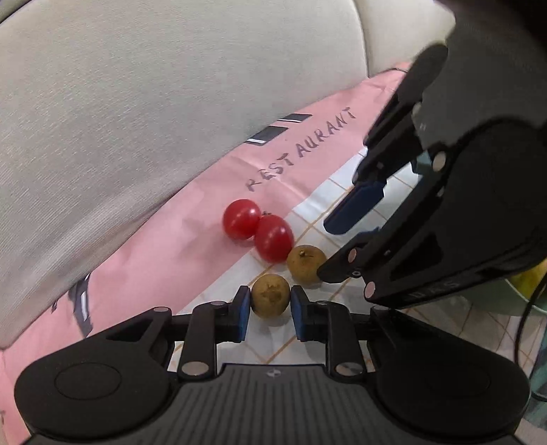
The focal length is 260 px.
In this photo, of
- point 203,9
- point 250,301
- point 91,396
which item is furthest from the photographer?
point 203,9

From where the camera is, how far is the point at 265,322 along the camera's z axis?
0.17m

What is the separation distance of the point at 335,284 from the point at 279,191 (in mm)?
94

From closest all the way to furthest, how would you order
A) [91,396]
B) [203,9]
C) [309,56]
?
[91,396] < [203,9] < [309,56]

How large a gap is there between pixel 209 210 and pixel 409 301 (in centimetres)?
18.7

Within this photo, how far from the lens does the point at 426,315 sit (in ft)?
0.52

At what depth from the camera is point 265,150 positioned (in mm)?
267

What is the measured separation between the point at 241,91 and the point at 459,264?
275 mm

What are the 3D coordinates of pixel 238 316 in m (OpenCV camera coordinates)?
(-0.015, 0.039, 0.106)

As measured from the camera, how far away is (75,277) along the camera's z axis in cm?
22.1

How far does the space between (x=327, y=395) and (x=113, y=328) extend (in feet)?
0.24

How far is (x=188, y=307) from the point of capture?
7.10 inches

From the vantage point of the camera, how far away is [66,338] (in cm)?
16.9

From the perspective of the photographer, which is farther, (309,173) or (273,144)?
(273,144)

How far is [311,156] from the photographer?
0.833ft

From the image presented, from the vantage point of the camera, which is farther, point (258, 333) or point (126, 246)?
point (126, 246)

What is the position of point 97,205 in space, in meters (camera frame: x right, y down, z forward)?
(-0.172, -0.018, 0.217)

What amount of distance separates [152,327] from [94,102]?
0.21m

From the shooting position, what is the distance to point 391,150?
13.2 cm

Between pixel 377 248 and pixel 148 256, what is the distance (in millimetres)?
186

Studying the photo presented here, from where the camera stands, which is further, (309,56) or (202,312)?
(309,56)

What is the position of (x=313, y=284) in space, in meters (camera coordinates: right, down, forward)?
(0.028, 0.043, 0.178)

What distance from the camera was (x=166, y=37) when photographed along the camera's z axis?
0.19 m
